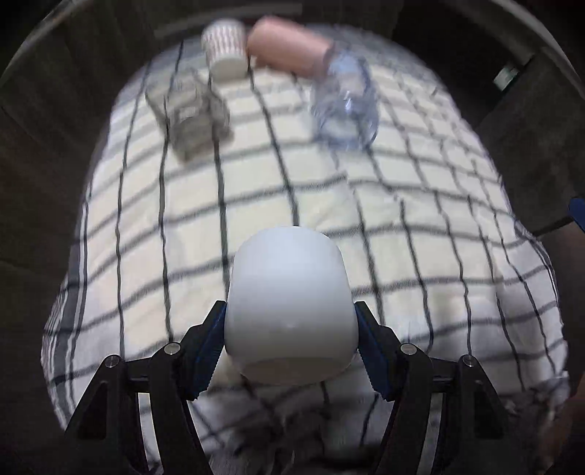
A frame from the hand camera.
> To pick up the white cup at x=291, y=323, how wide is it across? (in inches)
2.2 in.
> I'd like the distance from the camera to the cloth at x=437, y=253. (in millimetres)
189 mm.
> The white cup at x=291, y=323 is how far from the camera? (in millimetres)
82 mm.
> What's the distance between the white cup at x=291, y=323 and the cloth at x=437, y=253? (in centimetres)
18.3 cm.
